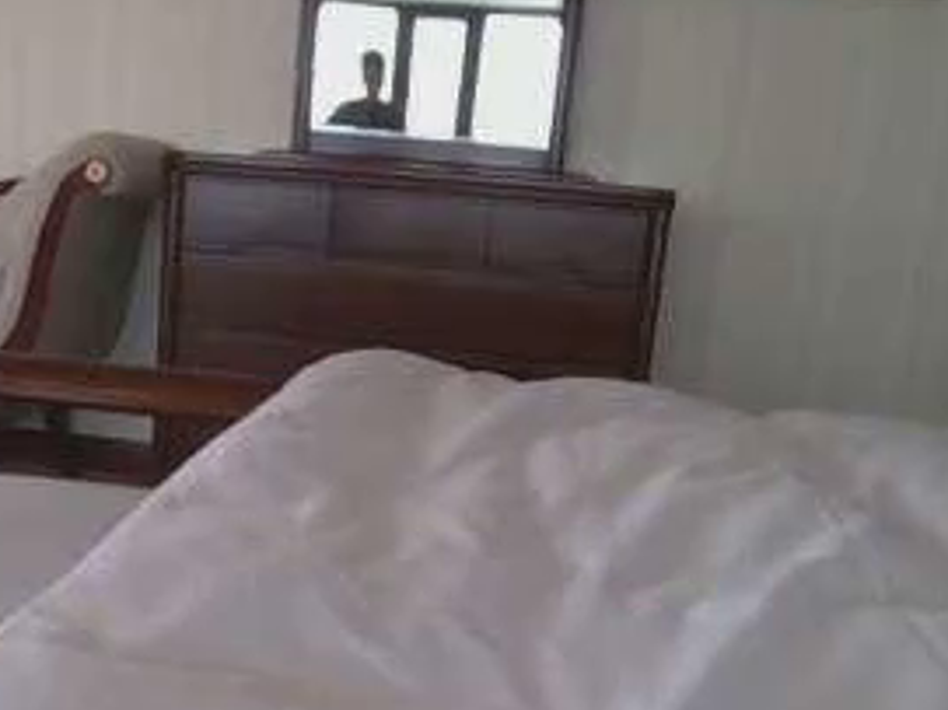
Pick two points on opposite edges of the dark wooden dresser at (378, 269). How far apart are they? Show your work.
Actual size: about 112.6 cm
Edge pixels: (167, 260), (660, 281)
Size in pixels = sqrt((660 - 167)^2 + (281 - 260)^2) = 493 px
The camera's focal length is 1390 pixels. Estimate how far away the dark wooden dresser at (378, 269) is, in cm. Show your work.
Depth = focal length * actual size / size in pixels = 1390 * 112.6 / 493 = 317.5 cm
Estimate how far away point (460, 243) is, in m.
3.127
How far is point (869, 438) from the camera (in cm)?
144.4
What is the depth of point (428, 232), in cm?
312.9
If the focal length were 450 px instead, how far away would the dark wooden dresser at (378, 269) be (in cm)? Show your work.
Depth = focal length * actual size / size in pixels = 450 * 112.6 / 493 = 102.8 cm
